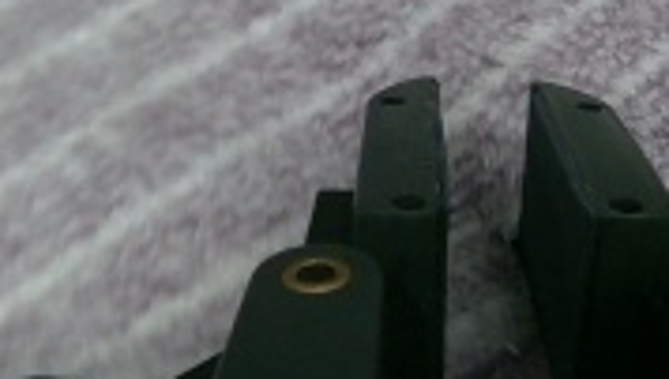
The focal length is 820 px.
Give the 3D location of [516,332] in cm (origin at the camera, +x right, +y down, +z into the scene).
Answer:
(2.0, 1.6, 9.0)

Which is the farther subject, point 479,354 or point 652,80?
point 652,80

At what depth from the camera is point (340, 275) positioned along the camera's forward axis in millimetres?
70

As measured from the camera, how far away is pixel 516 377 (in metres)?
0.086

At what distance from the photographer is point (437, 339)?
2.99 inches

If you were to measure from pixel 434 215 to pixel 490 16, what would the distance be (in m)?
0.064

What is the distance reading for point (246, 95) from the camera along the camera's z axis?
11.0cm

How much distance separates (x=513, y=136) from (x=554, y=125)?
0.058 feet

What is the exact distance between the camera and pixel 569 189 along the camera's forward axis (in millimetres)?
76

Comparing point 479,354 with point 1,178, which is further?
point 1,178

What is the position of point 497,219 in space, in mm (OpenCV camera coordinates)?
(20, 4, 99)

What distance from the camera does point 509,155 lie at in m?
0.102

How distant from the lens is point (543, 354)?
0.087 m

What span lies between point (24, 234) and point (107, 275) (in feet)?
0.067

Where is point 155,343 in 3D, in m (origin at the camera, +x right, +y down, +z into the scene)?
(-0.019, 0.017, 0.093)

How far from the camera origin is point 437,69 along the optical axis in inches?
4.45

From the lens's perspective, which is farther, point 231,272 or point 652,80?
point 652,80

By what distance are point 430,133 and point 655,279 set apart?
2.7cm

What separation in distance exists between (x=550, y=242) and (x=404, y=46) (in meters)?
0.045

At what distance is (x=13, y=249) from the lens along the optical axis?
4.43 inches
